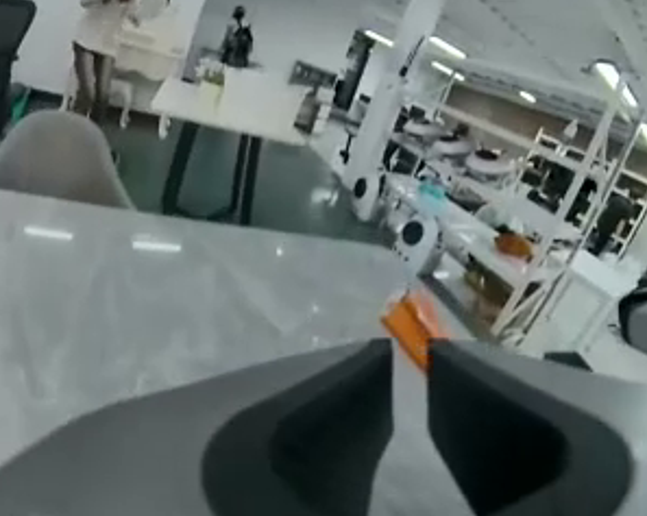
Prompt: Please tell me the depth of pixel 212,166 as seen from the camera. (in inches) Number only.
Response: 114.4

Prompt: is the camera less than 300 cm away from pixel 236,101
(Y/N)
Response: Y.

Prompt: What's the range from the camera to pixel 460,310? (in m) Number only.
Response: 2.048

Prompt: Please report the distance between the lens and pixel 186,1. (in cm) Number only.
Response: 262.6

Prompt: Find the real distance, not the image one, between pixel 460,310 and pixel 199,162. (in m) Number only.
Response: 2.461

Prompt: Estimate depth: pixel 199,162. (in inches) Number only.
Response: 113.5

